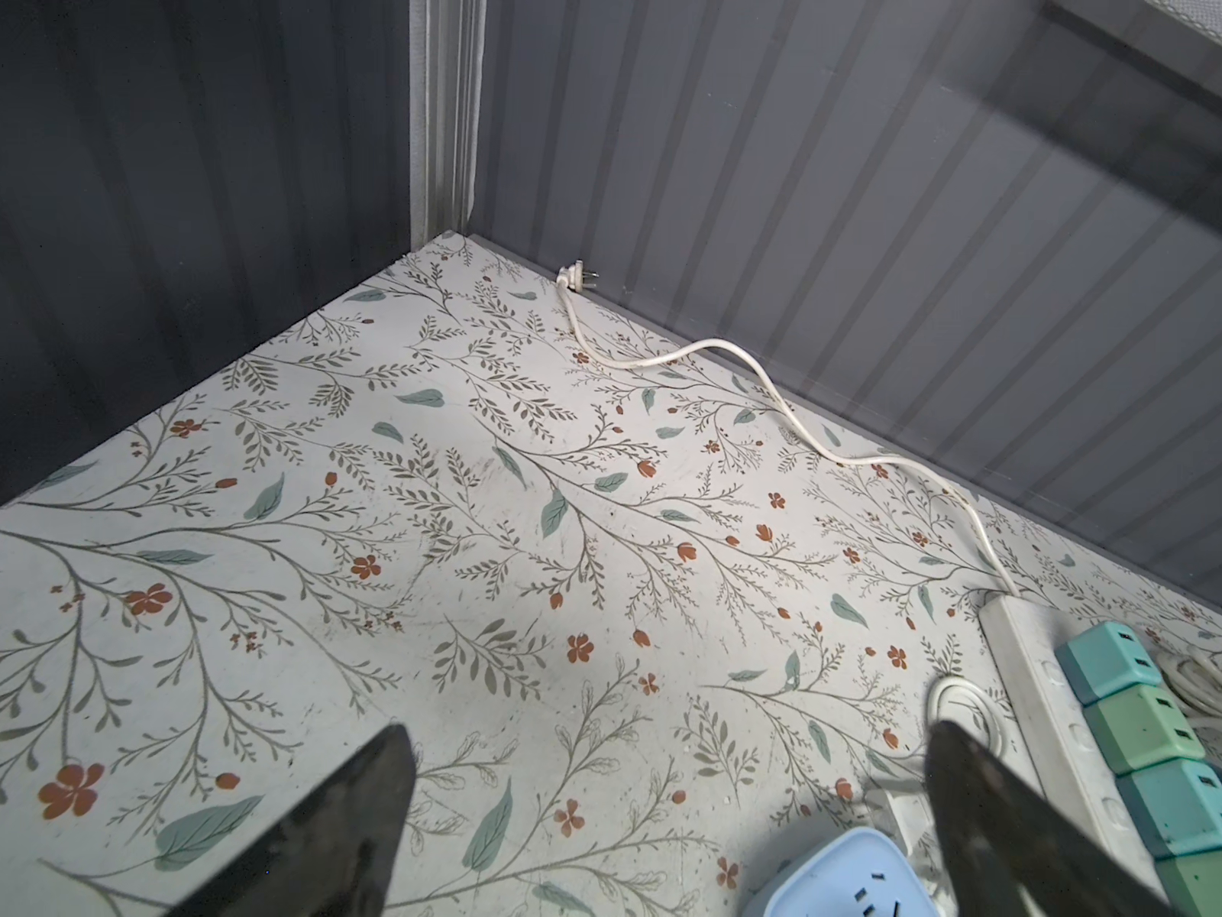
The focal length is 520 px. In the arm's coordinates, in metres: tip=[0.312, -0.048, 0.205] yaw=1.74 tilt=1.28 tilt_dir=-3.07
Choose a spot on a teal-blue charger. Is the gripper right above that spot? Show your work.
Teal-blue charger: pixel (1107, 663)
Going straight down, the gripper lands at: (516, 913)
Offset right in the image: about 0.370 m
Offset up in the image: about 0.130 m
Image right, in the arm's axes = (cos(yaw), sin(yaw)) = (cos(1.74), sin(1.74)) = (-0.168, 0.986)
Image up, in the arm's axes = (-sin(yaw), cos(yaw)) = (-0.986, -0.168)
Move = offset right * image right + offset up * image up = 0.370 * (-0.168, 0.986) + 0.130 * (-0.986, -0.168) = (-0.190, 0.343) m
New position = tip + move = (0.312, -0.048) + (-0.190, 0.343) = (0.122, 0.295) m
Distance to move = sqrt((-0.190)^2 + 0.343^2) = 0.392 m
Lined up (within 0.02 m)? 0.392 >= 0.02, so no
